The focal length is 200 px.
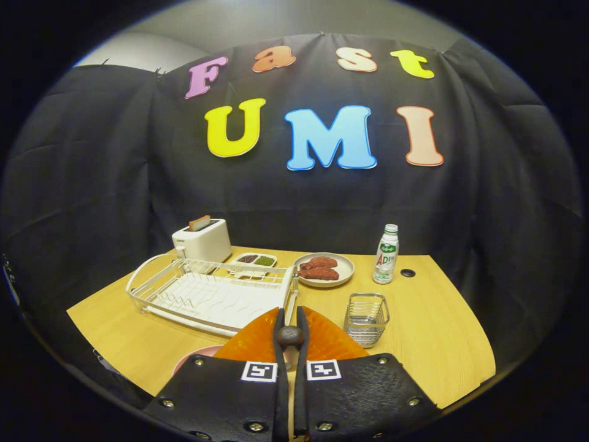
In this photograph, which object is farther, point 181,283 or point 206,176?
point 206,176

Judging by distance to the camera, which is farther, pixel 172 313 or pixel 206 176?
pixel 206 176

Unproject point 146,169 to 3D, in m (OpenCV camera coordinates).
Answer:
(-0.879, -0.364, 0.929)

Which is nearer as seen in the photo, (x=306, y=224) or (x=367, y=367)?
(x=367, y=367)

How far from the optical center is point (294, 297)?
50.2 cm

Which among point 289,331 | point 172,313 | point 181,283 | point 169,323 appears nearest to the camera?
point 289,331

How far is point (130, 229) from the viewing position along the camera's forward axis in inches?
33.50

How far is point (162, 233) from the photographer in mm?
1020

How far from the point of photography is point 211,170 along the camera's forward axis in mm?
875

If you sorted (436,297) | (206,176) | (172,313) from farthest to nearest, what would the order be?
(206,176) > (436,297) > (172,313)

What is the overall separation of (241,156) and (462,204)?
100.7cm

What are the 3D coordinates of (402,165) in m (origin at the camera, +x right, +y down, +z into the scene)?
(0.420, -0.252, 0.676)

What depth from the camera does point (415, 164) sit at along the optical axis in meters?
0.66

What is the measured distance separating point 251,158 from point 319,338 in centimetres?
85.1

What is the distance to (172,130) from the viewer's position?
872 mm

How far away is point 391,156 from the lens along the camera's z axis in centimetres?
67.8

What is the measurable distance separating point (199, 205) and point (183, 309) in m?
0.64

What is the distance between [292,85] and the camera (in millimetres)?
697

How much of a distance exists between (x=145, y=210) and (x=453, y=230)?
1.60 meters

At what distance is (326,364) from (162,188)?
1214 millimetres

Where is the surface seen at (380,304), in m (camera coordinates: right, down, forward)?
(0.178, 0.196, 0.355)

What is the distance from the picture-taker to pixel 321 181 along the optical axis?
778 mm

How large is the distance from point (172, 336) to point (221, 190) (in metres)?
0.73
